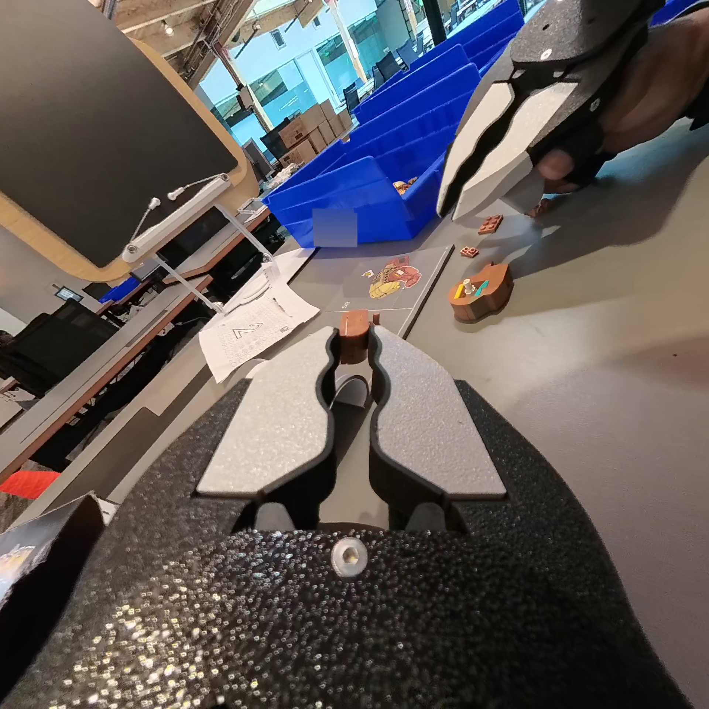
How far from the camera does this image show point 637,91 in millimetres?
182

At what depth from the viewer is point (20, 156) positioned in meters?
0.383

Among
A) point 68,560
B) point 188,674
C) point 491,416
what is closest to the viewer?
point 188,674

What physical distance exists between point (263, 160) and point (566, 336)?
3231 millimetres

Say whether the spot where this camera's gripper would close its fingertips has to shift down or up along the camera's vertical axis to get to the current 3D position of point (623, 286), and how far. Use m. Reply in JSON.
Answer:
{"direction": "up", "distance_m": 0.030}

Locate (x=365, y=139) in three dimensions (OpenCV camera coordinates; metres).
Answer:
(0.019, -0.379, 0.525)

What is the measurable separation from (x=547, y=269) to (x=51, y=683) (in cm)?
27.7

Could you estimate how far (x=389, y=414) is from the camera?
81 millimetres

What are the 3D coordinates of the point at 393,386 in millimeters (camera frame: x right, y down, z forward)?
(12, 10, 92)

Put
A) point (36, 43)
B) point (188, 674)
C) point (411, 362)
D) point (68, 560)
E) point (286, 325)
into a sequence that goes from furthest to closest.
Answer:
point (36, 43), point (286, 325), point (68, 560), point (411, 362), point (188, 674)

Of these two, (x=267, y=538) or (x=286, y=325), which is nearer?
(x=267, y=538)

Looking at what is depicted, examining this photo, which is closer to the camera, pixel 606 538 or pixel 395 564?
pixel 395 564

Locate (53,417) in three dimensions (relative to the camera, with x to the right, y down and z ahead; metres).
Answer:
(-1.254, 0.264, 1.240)

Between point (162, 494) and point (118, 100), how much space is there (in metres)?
0.629

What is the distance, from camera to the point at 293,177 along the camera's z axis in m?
0.526

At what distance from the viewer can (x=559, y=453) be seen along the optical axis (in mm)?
139

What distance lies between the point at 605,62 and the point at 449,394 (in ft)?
0.717

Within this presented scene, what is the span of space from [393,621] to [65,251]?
56.5 centimetres

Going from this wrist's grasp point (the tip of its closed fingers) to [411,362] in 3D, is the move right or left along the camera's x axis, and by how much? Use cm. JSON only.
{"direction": "right", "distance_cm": 2.0}

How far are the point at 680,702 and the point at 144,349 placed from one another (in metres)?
2.233

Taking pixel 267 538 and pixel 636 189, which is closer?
pixel 267 538

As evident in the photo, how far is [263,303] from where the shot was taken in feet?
1.502

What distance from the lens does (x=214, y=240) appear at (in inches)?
82.52

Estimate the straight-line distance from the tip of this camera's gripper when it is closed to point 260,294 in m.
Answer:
0.402

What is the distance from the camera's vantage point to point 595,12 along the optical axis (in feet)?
0.558

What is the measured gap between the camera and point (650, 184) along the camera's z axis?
0.222 metres

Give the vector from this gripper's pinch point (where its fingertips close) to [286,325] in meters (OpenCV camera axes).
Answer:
(-0.084, -0.026, 0.227)
